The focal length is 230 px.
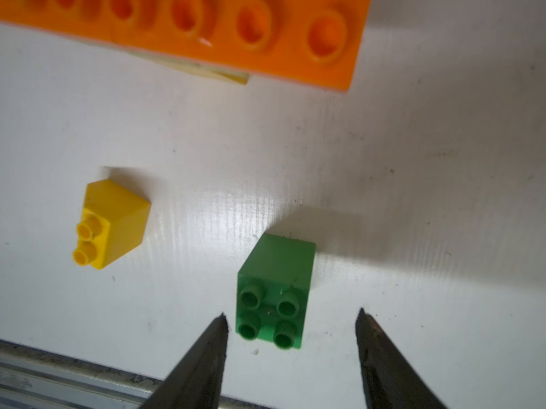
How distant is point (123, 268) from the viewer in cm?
16.4

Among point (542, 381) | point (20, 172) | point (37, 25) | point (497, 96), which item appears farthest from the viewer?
point (20, 172)

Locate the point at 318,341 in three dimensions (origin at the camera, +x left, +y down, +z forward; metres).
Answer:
(-0.030, 0.083, 0.149)

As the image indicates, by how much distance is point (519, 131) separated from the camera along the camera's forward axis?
96 mm

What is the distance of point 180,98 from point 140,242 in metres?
0.089

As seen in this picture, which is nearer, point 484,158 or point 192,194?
point 484,158

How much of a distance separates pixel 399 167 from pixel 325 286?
7.5 centimetres

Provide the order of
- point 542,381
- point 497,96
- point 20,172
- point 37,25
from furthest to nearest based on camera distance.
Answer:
point 20,172
point 542,381
point 497,96
point 37,25

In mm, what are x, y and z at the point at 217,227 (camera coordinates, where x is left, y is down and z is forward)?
(33, 13, 141)

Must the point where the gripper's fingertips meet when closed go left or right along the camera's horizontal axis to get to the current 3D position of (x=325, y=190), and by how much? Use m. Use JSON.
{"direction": "right", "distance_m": 0.022}

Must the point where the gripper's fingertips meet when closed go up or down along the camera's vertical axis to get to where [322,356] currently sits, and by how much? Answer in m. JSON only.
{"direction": "down", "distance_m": 0.045}

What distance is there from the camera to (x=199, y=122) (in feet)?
0.407

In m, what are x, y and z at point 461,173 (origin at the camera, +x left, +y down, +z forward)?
(-0.092, -0.014, 0.105)

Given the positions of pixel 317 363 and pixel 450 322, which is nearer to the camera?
pixel 450 322

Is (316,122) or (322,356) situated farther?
(322,356)

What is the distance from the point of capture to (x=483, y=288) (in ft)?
0.386

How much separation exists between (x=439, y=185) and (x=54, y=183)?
226 millimetres

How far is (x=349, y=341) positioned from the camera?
144 millimetres

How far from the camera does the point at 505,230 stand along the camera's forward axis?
108mm

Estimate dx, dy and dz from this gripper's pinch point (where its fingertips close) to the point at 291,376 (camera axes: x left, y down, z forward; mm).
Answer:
(-7, 63, 66)

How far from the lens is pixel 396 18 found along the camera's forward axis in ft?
0.311

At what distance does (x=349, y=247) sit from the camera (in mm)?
128

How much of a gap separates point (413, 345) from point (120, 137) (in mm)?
207

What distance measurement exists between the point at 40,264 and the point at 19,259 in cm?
1.8

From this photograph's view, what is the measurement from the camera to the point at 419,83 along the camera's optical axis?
99 mm

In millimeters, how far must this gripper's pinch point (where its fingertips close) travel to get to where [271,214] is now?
57

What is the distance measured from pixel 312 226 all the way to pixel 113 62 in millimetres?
133
